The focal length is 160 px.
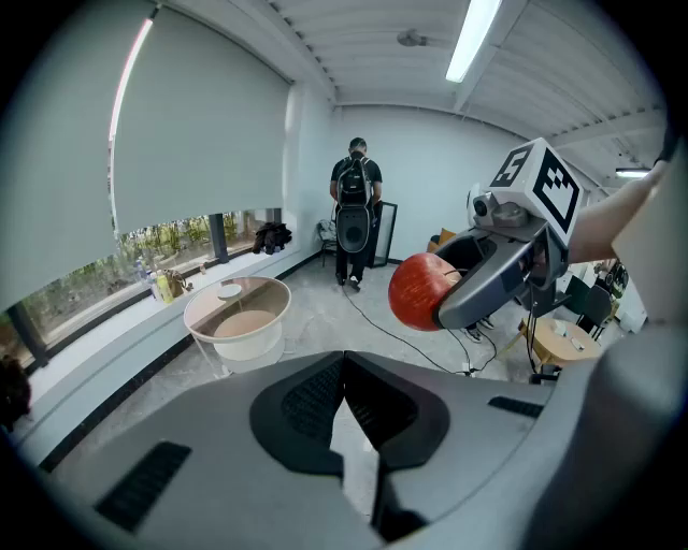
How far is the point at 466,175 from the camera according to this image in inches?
85.73

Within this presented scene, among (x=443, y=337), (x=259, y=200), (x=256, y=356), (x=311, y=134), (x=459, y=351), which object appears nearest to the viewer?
(x=256, y=356)

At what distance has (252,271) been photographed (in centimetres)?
155.3

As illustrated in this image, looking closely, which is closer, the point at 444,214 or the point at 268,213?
the point at 268,213

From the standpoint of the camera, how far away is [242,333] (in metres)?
0.70

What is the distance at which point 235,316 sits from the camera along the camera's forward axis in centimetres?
79.5

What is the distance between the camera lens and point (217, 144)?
0.97 m

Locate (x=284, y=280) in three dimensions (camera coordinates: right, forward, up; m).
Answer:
(-0.813, 2.127, -0.092)

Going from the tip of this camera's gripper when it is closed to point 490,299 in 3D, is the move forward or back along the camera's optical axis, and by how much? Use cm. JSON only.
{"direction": "back", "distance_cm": 2.0}

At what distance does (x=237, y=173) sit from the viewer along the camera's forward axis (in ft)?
4.18

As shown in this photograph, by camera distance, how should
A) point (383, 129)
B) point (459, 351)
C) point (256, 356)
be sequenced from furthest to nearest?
point (383, 129) → point (459, 351) → point (256, 356)

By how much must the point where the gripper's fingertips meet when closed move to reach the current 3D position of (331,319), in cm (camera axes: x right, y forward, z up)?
(-12.9, 141.2, -38.4)

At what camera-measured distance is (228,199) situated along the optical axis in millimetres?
1279

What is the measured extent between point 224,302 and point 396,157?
3.17m

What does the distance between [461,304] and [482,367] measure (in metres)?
1.60

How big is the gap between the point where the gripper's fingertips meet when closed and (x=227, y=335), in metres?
0.83

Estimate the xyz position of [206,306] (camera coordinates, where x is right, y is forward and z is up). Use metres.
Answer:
(-0.799, 0.772, -0.190)

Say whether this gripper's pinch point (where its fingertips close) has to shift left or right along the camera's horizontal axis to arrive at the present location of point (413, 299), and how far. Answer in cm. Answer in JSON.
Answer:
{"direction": "right", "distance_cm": 5.0}

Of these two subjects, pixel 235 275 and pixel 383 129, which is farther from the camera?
pixel 383 129

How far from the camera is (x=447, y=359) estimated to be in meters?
1.12

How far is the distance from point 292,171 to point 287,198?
1.230ft

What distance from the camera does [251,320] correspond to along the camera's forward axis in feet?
2.61

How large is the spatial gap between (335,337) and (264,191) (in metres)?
1.81

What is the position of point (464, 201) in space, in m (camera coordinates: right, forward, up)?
(2.132, 2.343, 1.291)

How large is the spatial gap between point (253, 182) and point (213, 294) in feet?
4.35

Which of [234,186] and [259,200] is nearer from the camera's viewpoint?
[234,186]

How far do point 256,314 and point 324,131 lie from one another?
2.94 meters
